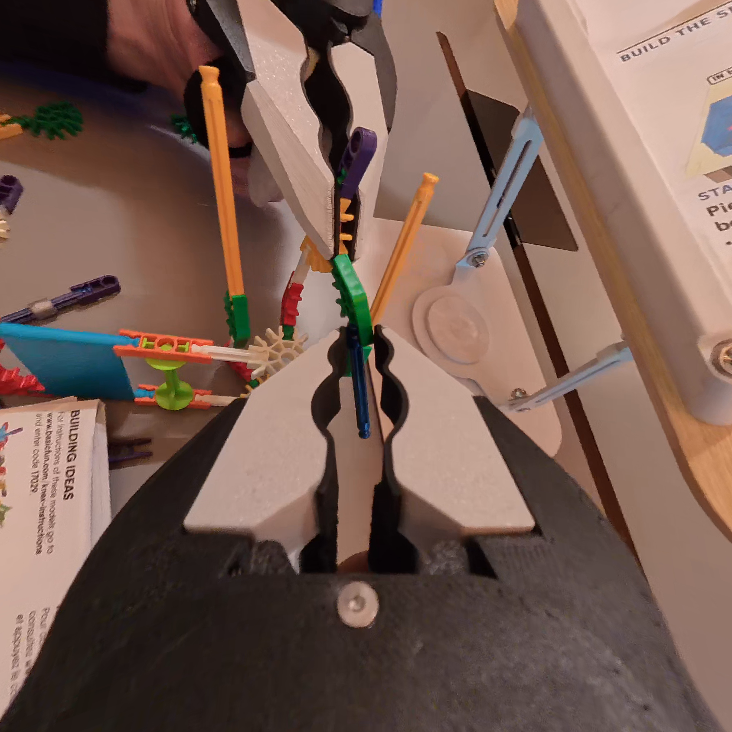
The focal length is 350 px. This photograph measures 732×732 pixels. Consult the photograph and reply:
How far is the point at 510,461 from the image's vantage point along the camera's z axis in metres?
0.077

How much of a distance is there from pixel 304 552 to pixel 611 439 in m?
0.294

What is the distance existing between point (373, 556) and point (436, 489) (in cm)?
16.5

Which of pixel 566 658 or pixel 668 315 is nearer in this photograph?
pixel 566 658

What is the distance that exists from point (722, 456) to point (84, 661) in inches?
6.26

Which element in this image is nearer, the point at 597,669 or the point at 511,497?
the point at 597,669

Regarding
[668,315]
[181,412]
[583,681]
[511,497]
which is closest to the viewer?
[583,681]

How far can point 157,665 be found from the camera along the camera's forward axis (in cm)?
4.4

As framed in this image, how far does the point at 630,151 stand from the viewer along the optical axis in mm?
120

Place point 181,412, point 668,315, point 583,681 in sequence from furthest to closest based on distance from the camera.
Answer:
point 181,412 > point 668,315 > point 583,681

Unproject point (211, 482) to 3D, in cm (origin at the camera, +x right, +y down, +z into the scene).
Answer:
(-3.1, 2.4, 7.1)

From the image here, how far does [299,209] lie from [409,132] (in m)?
0.330

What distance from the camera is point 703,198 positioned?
0.416 ft

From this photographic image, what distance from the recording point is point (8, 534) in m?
0.143

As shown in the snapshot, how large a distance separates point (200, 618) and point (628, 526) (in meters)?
0.360

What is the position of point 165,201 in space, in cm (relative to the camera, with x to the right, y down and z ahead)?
(-14.3, -11.7, 24.5)

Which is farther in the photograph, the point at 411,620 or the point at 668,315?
the point at 668,315

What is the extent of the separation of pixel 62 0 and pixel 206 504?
11.70 inches

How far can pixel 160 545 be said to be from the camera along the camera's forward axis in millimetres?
60

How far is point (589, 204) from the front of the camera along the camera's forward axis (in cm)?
14.4

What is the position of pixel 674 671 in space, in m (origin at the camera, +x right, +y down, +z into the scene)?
(0.041, 0.041, 0.048)

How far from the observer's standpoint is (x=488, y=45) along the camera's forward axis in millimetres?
552

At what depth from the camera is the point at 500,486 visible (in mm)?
71
